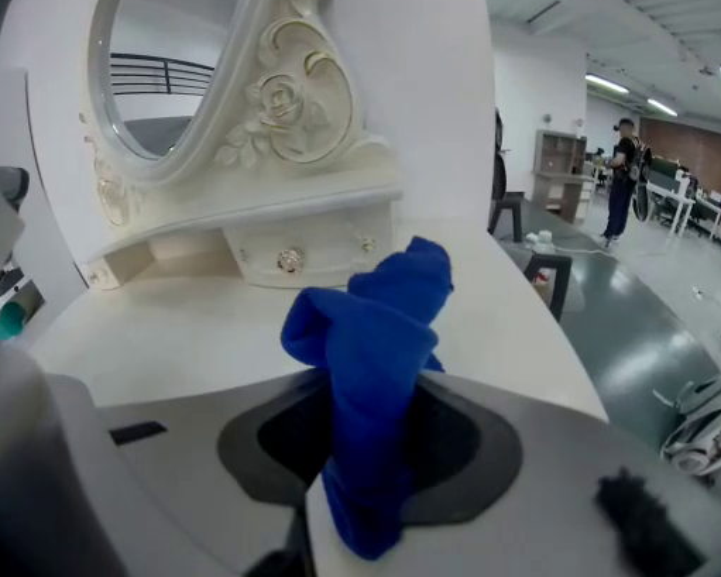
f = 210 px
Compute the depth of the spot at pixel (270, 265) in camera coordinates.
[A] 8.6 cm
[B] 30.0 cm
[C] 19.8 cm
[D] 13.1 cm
[C]
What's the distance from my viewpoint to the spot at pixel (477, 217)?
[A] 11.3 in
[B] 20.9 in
[A]
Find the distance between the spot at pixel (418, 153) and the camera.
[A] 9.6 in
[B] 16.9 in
[A]
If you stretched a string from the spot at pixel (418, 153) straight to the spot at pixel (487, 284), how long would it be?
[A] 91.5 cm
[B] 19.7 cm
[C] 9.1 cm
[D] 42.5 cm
[B]
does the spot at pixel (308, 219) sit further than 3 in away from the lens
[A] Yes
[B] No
[A]
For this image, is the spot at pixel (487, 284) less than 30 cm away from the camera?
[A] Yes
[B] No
[A]
